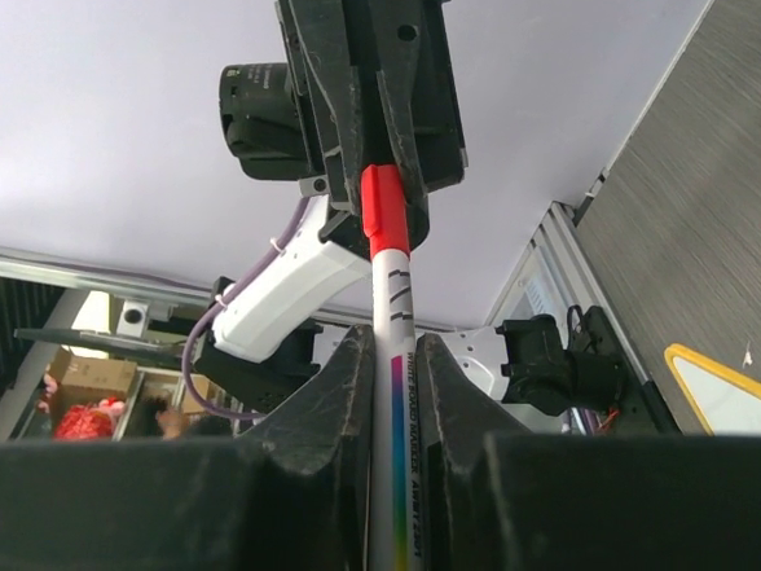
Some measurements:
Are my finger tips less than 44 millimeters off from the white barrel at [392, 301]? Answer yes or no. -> Yes.
